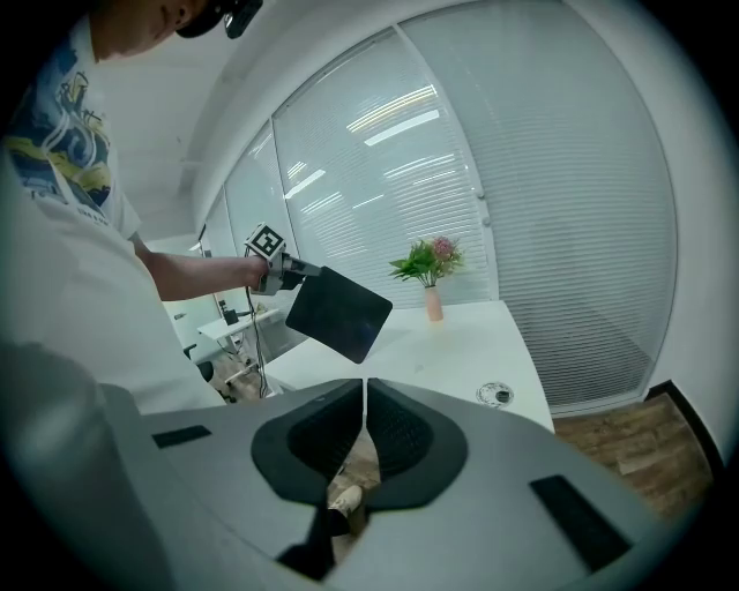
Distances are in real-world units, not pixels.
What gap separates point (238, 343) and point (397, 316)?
2831 millimetres

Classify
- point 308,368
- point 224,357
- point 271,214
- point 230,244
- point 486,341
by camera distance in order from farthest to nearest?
point 224,357, point 230,244, point 271,214, point 308,368, point 486,341

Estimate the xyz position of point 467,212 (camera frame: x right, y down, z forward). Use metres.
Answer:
(0.415, -0.334, 0.643)

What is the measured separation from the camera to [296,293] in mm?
1367

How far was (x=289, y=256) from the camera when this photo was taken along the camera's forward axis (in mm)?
395

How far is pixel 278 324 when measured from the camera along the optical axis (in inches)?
65.52

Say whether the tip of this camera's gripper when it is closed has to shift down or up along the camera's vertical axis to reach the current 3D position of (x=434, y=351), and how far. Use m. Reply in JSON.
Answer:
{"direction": "down", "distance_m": 0.118}

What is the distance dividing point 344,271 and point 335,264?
0.079m

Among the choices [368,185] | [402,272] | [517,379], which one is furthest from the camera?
[368,185]

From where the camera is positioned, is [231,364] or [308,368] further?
[231,364]

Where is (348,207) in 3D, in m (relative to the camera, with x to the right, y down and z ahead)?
(-0.116, -0.474, 0.914)

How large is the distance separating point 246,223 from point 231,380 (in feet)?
6.600

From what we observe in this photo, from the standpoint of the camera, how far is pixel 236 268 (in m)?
0.339

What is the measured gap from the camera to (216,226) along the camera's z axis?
2.064m

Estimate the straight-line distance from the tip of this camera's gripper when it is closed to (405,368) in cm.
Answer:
37.2

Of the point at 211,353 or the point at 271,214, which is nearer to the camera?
the point at 271,214

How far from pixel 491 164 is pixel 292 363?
1113 mm

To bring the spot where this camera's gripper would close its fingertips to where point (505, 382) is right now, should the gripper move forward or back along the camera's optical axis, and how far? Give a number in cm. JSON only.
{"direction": "forward", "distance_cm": 17.2}

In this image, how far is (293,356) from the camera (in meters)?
0.647

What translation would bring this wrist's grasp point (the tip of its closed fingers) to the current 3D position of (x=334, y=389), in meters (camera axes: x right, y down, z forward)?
(-0.013, 0.003, -0.016)

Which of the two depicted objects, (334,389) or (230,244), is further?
(230,244)

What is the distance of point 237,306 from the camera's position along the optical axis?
2.217 meters

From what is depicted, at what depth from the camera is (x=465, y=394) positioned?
11.58 inches

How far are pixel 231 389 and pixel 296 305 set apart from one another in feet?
7.529

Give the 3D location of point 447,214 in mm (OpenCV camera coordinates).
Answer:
(342, -339, 684)

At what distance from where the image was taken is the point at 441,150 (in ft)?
1.993

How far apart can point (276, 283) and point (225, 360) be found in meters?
3.407
